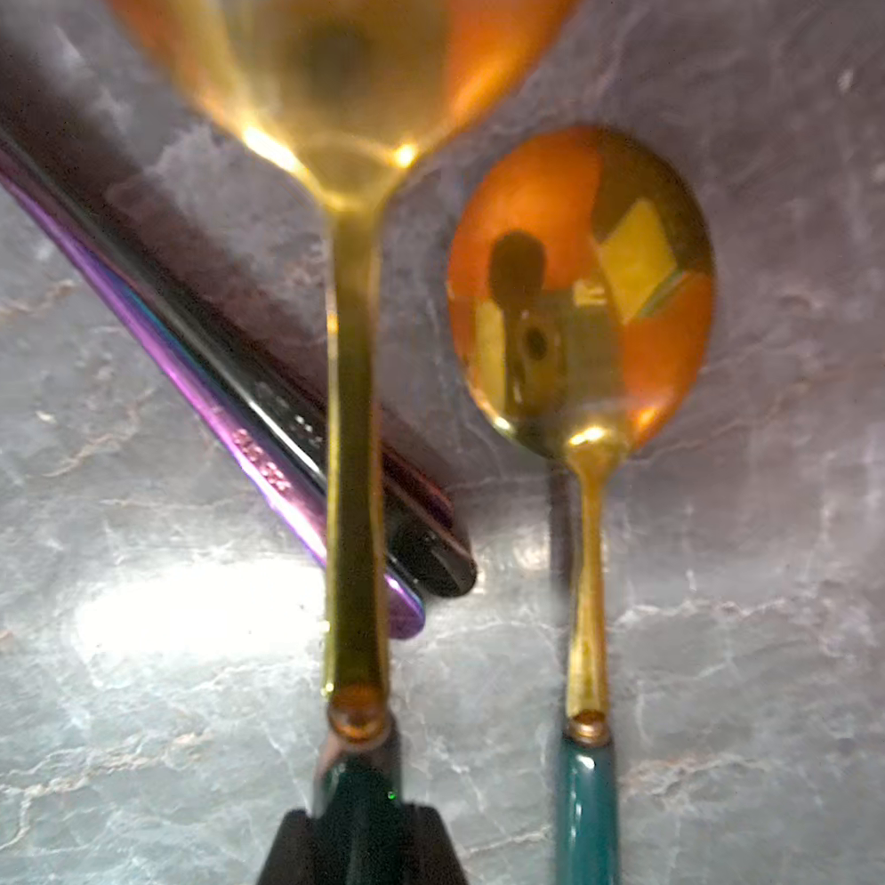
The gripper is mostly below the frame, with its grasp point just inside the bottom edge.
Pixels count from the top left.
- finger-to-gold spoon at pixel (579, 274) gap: 0.089 m
